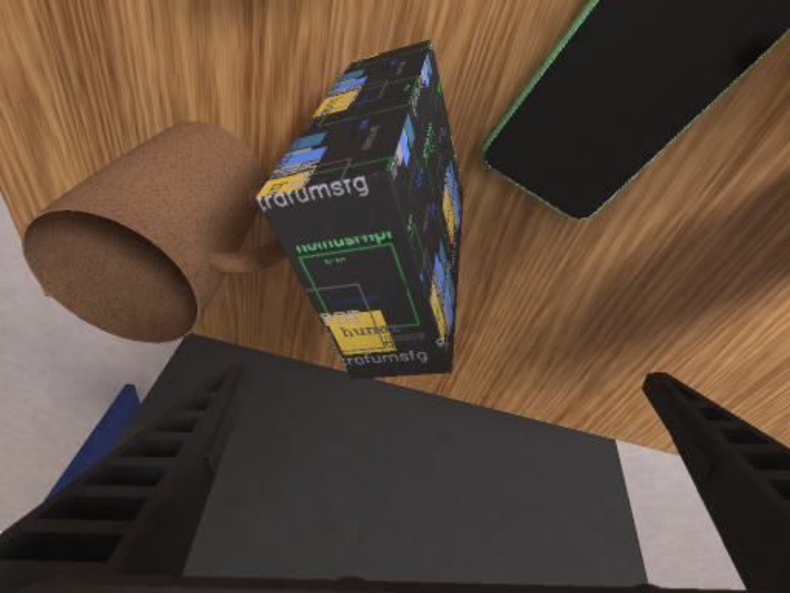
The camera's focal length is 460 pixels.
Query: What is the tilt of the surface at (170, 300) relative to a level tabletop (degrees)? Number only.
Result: 88
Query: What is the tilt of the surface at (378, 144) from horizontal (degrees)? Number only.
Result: 90
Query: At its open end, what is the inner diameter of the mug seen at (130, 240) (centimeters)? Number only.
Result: 7.6
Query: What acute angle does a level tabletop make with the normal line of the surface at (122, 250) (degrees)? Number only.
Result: 3
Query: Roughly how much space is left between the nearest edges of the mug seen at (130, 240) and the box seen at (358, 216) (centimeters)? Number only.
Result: 3.2
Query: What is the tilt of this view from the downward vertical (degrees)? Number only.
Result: 43
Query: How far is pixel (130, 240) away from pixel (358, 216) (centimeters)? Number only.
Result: 19.2
